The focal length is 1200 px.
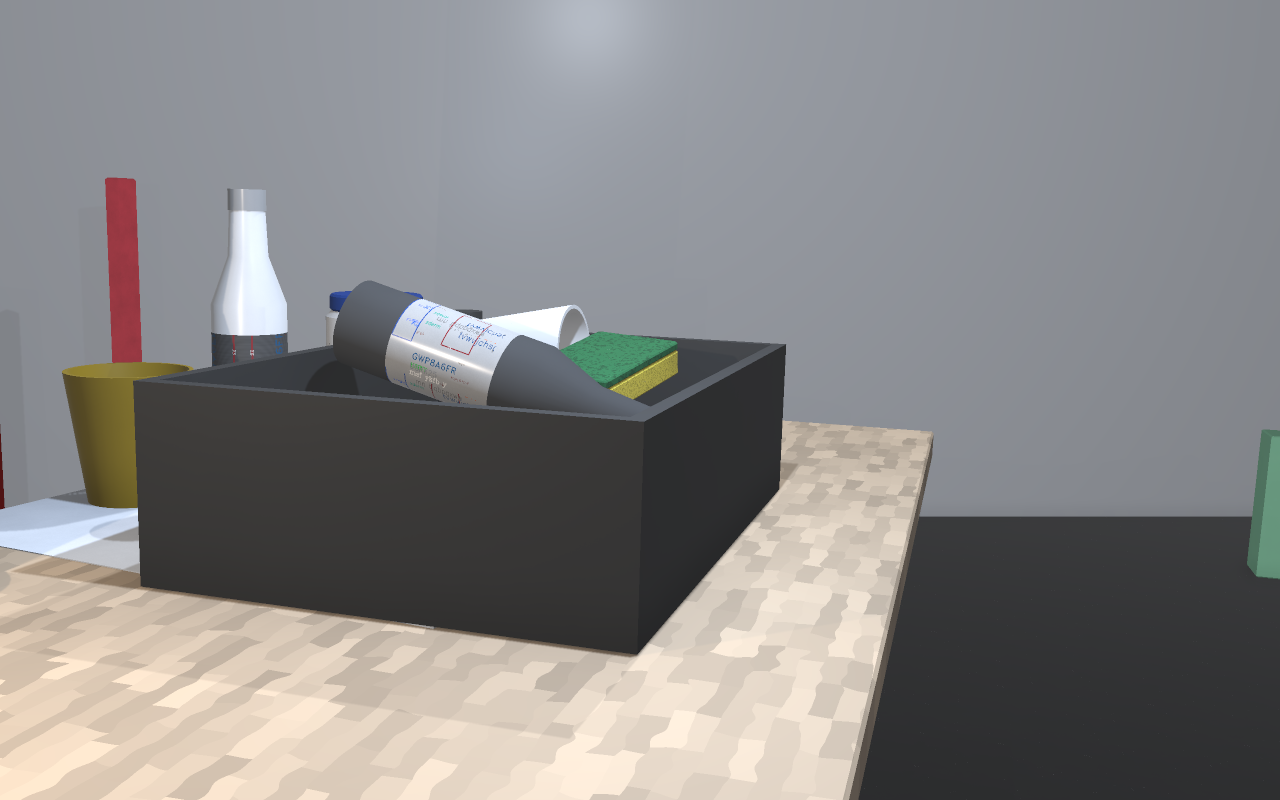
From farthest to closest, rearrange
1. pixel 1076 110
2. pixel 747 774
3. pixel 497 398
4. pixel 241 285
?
pixel 1076 110 > pixel 241 285 > pixel 497 398 > pixel 747 774

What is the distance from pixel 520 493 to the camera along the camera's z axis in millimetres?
616

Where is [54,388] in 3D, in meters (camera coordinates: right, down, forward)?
(-1.856, -0.036, 3.812)

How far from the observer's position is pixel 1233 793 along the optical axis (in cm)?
220.7

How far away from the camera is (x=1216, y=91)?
4082 millimetres

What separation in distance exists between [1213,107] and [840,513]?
3.80m

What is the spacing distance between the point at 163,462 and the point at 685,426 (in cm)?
29.5

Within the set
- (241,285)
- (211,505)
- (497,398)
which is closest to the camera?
(211,505)

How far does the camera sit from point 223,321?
38.03 inches

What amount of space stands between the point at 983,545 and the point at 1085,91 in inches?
61.49

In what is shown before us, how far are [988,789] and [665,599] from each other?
1.77 metres

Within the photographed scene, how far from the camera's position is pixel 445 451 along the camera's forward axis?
62.5cm

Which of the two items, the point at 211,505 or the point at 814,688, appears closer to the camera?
the point at 814,688

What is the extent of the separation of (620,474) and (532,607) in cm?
8.8

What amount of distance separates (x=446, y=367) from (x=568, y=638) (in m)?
0.23

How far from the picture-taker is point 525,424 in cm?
61.0

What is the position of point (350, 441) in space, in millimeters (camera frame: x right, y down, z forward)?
(-154, 22, 641)

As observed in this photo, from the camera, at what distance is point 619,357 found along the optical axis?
0.88 m

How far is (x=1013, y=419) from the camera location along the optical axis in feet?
13.73

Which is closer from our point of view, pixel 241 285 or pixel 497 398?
pixel 497 398

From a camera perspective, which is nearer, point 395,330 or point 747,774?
point 747,774

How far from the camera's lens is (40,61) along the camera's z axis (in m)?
3.66

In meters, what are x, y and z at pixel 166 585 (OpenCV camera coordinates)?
(-0.271, 0.106, 0.689)
